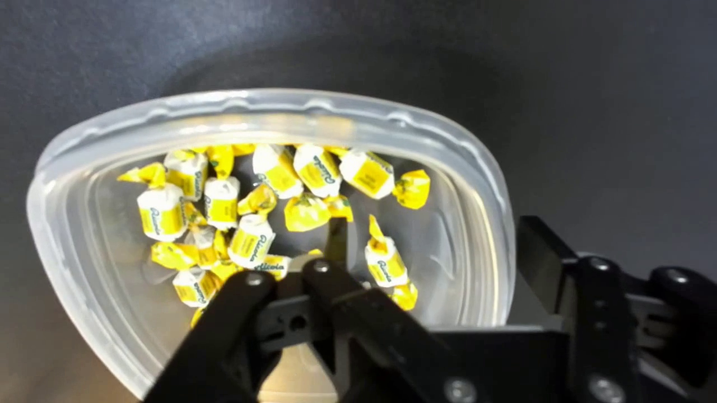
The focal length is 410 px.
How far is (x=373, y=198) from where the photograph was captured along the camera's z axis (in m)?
0.189

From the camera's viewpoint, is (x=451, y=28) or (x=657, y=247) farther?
(x=657, y=247)

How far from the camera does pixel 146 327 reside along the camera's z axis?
0.623ft

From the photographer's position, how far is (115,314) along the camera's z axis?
0.174m

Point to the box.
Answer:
[487,223]

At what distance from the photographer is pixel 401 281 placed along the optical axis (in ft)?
0.666

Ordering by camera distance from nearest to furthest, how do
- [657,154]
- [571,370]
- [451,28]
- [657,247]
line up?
1. [571,370]
2. [451,28]
3. [657,154]
4. [657,247]

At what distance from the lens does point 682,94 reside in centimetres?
16.4

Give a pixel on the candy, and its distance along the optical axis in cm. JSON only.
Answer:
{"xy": [252, 241], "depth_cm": 18.9}

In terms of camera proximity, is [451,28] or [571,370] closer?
[571,370]

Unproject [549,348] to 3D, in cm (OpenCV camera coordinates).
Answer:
(4.2, 3.2, 9.1)

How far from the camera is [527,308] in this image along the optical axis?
0.747 feet

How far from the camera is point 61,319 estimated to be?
259 millimetres

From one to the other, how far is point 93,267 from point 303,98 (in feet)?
0.370

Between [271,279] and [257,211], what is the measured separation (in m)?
0.081

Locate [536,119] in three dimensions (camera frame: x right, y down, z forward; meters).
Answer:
(0.074, -0.035, 0.172)

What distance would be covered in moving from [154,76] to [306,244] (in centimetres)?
10.0

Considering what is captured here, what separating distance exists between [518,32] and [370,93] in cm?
6.0

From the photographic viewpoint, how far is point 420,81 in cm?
16.6
